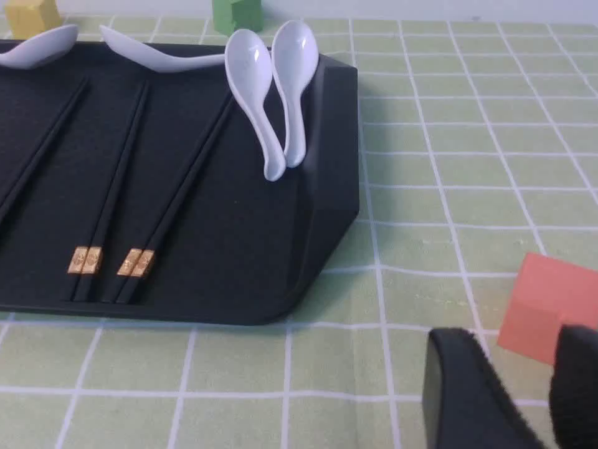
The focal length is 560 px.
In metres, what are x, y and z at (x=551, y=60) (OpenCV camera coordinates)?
(0.218, -0.142, 0.502)

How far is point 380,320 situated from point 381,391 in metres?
0.041

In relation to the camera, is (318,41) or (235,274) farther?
(318,41)

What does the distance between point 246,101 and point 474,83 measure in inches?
7.51

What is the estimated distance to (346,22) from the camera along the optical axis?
1.844ft

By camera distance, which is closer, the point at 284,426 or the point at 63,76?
the point at 284,426

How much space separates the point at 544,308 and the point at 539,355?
0.025 m

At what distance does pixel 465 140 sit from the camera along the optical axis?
16.25 inches

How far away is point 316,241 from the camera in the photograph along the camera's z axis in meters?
0.304

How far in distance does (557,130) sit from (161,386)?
0.333m

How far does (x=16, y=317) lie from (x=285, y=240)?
0.496 feet

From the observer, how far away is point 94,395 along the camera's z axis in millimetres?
257

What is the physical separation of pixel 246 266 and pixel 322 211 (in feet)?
0.171

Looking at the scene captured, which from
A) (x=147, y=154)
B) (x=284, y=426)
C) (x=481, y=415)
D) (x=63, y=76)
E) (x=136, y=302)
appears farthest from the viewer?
(x=63, y=76)

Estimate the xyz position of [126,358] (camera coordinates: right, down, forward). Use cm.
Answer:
(-8.4, 6.5, 27.2)

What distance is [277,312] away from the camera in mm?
283

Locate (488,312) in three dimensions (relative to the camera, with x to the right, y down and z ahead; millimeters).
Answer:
(98, 45, 297)

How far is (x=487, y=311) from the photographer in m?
0.297

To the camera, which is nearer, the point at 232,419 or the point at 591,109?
the point at 232,419

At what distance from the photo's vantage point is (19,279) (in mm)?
306

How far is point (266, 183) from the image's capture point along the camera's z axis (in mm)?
372

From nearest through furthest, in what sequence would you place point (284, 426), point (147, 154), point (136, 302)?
1. point (284, 426)
2. point (136, 302)
3. point (147, 154)

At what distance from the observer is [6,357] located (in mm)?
272
